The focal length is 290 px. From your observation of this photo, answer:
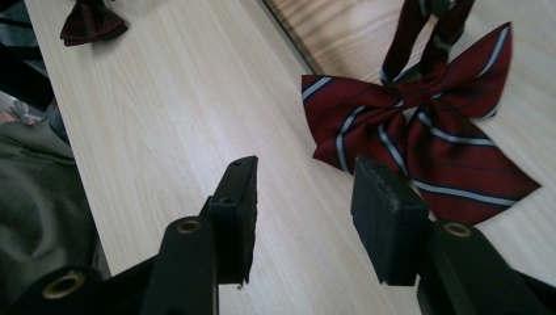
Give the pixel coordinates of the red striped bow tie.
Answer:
[421,131]

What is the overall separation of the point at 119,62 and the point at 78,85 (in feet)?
0.172

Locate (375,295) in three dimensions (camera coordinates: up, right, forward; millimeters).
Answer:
(-93, 67, 191)

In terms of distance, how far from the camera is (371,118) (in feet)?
0.572

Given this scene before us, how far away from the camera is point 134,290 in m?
0.063

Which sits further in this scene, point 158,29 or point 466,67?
point 158,29

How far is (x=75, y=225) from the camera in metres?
0.307

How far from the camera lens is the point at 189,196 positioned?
23.5cm

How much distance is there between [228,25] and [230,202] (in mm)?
224

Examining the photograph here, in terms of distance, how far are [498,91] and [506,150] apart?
40mm

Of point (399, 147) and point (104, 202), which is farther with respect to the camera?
point (104, 202)

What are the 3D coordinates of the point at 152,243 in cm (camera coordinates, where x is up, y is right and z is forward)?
(-7.1, -10.3, 23.6)

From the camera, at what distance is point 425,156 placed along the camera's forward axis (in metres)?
0.191

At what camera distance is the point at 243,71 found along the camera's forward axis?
9.54 inches

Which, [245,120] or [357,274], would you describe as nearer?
[357,274]

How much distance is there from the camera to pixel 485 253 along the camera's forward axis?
0.060 meters

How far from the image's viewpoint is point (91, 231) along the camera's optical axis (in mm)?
319

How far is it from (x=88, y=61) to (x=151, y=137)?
0.118 metres
